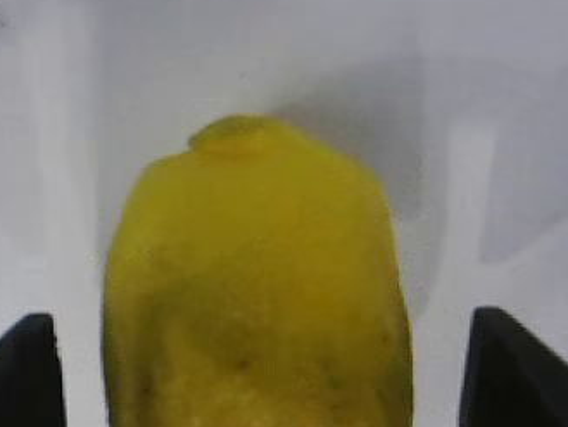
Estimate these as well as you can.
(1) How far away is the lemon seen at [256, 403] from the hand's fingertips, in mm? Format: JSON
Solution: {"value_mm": 23}
